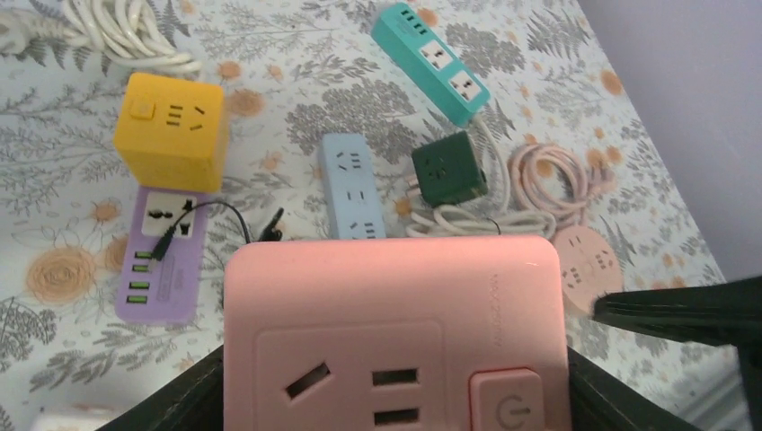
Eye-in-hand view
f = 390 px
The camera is 0.34m above the table.
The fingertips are 0.25m off the table.
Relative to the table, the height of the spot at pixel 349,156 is 0.03m.
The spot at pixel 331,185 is 0.03m above the table.
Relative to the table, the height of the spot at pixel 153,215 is 0.03m.
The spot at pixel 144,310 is 0.03m above the table.
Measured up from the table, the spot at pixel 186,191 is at 0.03m.
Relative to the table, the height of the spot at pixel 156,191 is 0.03m.
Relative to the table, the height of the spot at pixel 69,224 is 0.00m.
